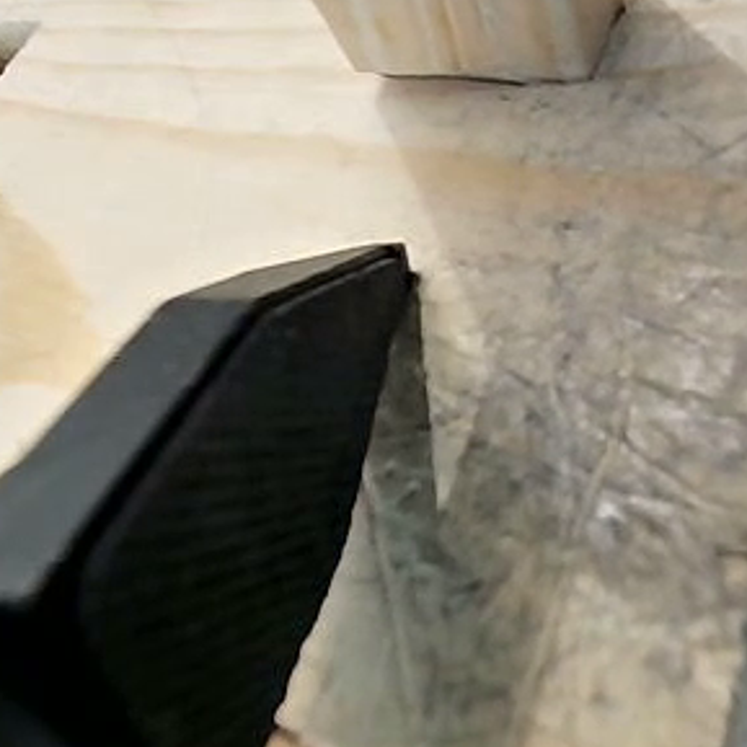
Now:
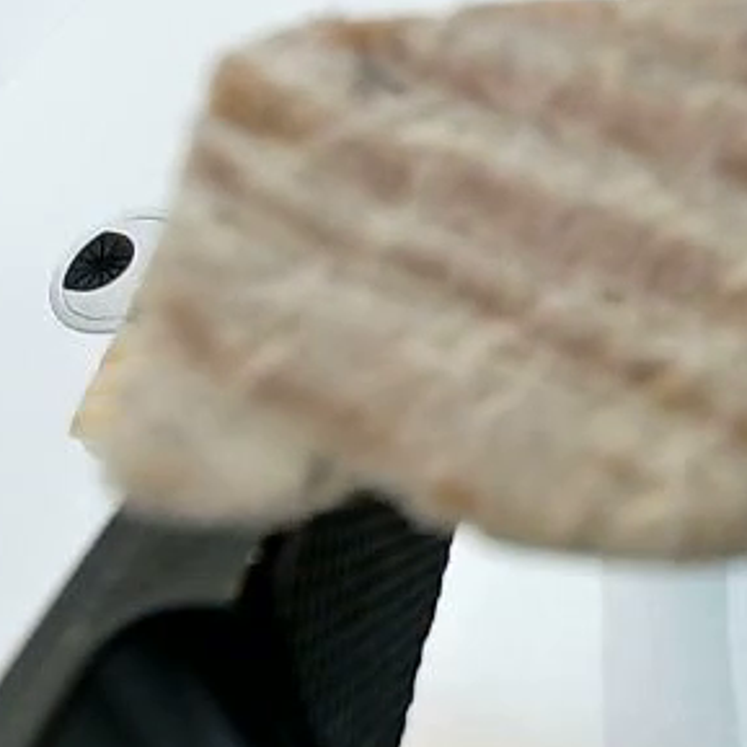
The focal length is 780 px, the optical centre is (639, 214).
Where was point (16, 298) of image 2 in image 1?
out of view
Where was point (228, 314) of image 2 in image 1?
moved
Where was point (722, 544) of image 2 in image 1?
moved
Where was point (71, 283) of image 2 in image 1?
out of view
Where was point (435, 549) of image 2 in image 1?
on the gripper
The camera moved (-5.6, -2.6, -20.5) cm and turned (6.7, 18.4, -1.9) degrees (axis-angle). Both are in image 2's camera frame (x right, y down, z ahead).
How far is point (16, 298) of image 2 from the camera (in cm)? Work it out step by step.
Same point in image 1: out of view, so can't triangulate
Depth ≈ 31.7 cm
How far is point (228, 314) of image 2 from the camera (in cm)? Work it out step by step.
Same point in image 1: it moved, so can't triangulate
Depth ≈ 6.2 cm
